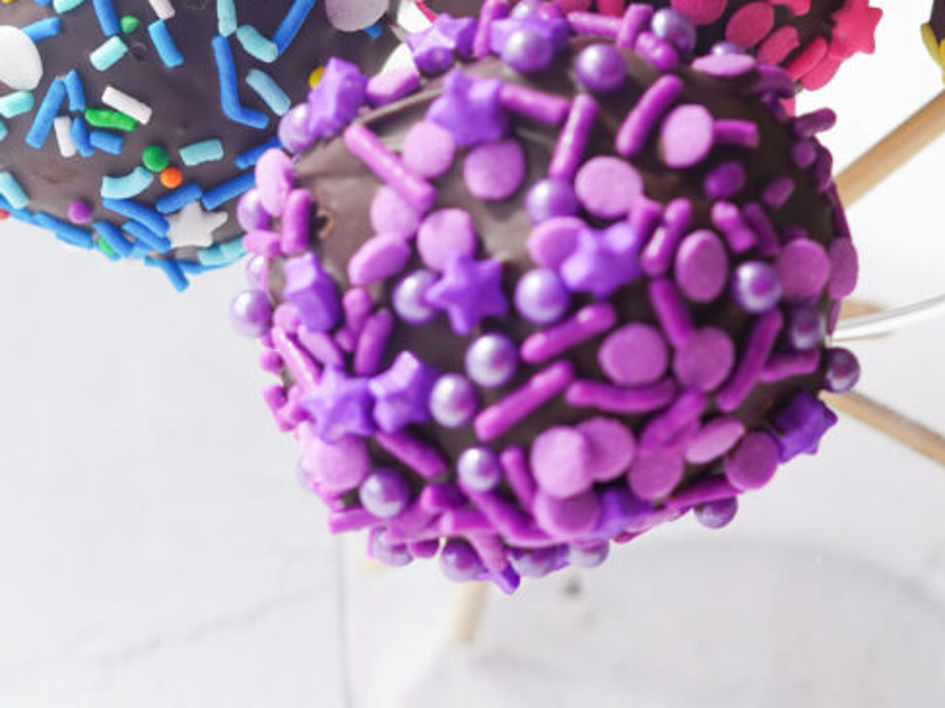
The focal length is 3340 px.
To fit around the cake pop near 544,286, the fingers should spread 4.1 cm.
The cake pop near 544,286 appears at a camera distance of 25.2 cm.
